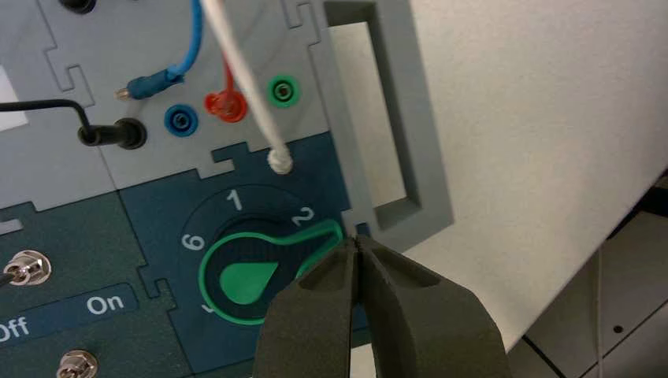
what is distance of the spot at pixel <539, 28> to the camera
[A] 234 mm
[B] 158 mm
A
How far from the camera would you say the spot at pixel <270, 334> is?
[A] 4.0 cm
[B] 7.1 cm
B
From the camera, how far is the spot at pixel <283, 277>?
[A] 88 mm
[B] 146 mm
B
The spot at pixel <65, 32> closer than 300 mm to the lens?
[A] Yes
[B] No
A
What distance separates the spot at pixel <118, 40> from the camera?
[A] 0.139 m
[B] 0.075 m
A
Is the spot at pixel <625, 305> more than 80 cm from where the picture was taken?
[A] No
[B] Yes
A
